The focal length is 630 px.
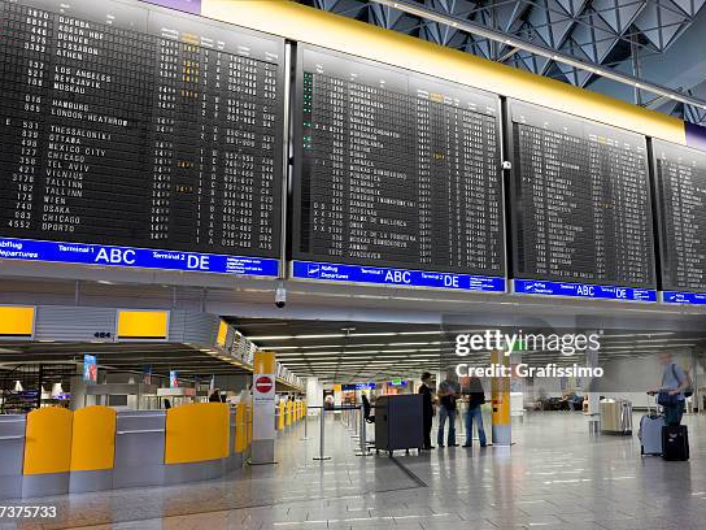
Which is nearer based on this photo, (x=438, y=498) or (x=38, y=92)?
(x=438, y=498)

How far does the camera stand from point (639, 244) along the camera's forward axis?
1000 cm

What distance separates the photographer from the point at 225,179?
24.1ft

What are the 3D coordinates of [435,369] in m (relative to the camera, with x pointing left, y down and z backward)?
(-3.59, 4.55, -27.12)

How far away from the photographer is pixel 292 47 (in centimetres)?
807

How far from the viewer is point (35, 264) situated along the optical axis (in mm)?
6585

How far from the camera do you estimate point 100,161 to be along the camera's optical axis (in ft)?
22.1

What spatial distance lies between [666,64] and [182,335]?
11664 millimetres

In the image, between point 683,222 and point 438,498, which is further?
point 683,222

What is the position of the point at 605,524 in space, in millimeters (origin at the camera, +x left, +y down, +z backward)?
(-1751, 1796, -4293)

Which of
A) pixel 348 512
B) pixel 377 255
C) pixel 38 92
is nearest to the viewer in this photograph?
pixel 348 512

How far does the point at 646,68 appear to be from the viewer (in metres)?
14.1

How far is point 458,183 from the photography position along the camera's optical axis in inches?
346

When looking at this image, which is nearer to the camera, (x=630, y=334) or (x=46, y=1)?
(x=46, y=1)

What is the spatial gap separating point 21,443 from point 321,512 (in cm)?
356

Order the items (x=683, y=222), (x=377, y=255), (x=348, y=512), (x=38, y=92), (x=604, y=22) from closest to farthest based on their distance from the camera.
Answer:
1. (x=348, y=512)
2. (x=38, y=92)
3. (x=377, y=255)
4. (x=683, y=222)
5. (x=604, y=22)

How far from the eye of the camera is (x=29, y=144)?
6.50 m

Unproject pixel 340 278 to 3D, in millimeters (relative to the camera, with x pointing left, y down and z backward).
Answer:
(147, 164, -7533)

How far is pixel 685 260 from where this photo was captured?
408 inches

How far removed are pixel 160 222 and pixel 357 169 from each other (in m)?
2.55

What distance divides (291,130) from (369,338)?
8626 millimetres

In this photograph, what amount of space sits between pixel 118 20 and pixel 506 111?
5498mm

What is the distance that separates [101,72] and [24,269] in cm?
229
